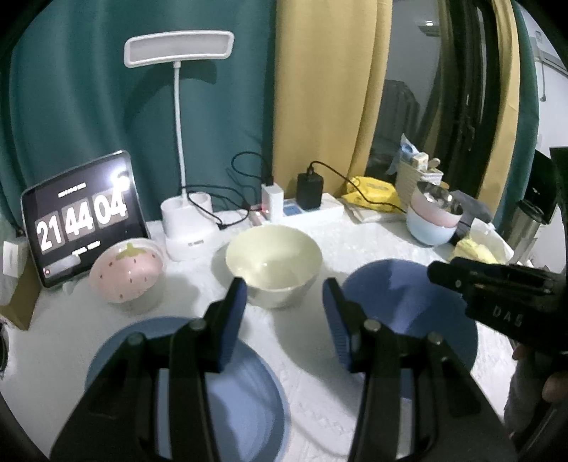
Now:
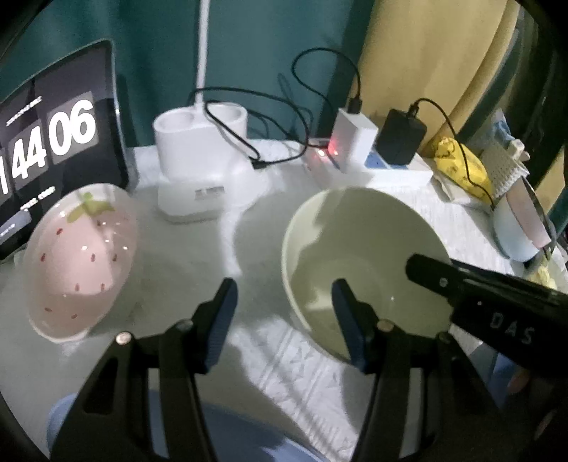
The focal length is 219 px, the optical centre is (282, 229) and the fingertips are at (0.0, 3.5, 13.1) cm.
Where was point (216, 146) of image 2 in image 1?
[196, 218]
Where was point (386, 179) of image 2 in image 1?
[305, 220]
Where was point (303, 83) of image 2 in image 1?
[242, 173]
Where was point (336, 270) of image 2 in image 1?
[272, 270]
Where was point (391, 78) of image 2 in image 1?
[294, 152]
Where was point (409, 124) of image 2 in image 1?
[308, 180]
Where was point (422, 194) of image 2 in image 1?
[336, 223]
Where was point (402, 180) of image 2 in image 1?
[319, 217]
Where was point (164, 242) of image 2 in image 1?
[173, 271]
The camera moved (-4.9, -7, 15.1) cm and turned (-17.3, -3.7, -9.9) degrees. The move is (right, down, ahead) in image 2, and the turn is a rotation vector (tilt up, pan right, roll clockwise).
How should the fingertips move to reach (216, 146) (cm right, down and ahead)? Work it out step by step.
In image 1: (196, 218)
Lens distortion: too large to triangulate
Estimated depth ~ 18.3 cm
Right of the camera ~ -6.1 cm
Down from the camera ~ -7.6 cm
From the fingertips = (right, down, depth) - fingertips = (-6.1, -7.6, 18.3) - (0.0, 3.5, 13.1) = (-6.1, -11.1, 5.2) cm
Is that point where the fingertips would close? no
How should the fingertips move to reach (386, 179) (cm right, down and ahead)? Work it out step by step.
In image 1: (305, 220)
Lens distortion: too large to triangulate
Estimated depth ~ 24.5 cm
Right of the camera ~ 12.9 cm
Down from the camera ~ -6.2 cm
From the fingertips = (right, down, depth) - fingertips = (12.9, -6.2, 24.5) - (0.0, 3.5, 13.1) = (12.9, -9.7, 11.4) cm
Is that point where the fingertips would close? no
